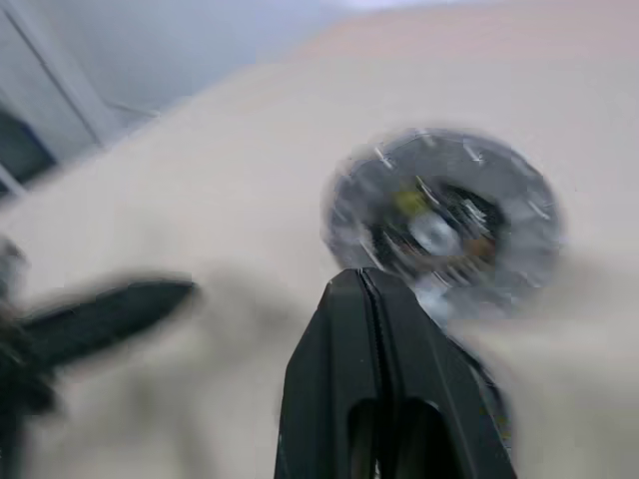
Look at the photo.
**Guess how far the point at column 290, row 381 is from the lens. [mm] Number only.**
64

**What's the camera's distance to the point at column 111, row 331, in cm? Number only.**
17.9

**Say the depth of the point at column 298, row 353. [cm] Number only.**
6.9

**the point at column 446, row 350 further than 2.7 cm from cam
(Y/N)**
Y

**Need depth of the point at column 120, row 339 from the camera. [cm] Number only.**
18.1

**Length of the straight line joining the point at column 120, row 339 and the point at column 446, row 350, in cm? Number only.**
16.5

